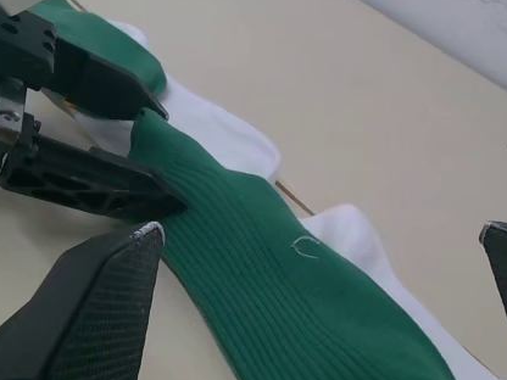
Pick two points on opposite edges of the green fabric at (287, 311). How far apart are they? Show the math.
Physical size ≈ 6.7 cm
Edge pixels: (227, 356), (352, 265)
Size in pixels = √((352 - 227)² + (356 - 265)²) = 155 px
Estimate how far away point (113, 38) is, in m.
0.304
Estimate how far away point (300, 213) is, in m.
0.269
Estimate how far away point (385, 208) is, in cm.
30.6
